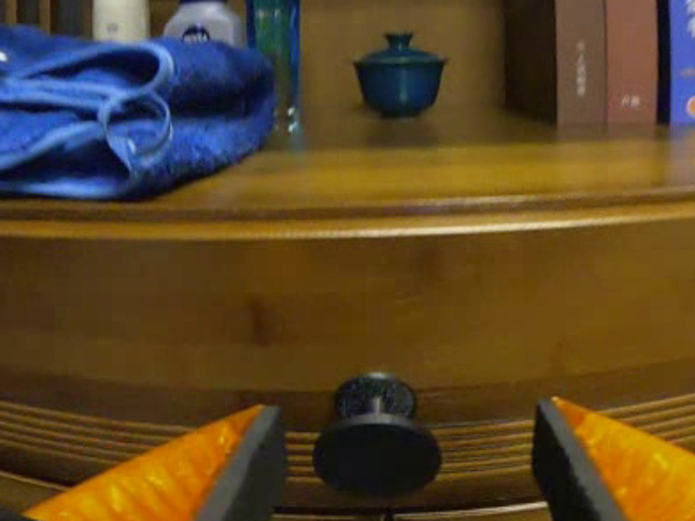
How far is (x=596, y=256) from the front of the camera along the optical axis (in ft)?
0.578

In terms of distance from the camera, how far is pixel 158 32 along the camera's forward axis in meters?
0.469

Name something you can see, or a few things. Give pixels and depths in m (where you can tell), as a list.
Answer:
- black drawer knob (378, 436)
- wooden cabinet (378, 293): 0.183 m

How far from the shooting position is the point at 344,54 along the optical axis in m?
0.481

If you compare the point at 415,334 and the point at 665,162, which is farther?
the point at 665,162

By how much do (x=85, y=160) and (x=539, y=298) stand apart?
0.544 feet

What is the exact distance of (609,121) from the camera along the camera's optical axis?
0.341 meters

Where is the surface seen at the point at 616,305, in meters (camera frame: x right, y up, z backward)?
(0.090, -0.020, -0.183)

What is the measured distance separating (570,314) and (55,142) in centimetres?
19.2

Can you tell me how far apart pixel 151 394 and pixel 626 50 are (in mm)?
349

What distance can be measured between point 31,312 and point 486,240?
16.3 centimetres

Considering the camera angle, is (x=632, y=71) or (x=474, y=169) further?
(x=632, y=71)

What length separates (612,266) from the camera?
17.8 cm

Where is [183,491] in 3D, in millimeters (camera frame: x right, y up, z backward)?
(-35, -57, -111)

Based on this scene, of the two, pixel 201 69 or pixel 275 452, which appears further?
pixel 201 69

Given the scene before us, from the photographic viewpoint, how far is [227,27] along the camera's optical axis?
1.238 feet

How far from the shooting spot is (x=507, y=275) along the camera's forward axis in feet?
0.591

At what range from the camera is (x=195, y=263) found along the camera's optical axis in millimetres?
179
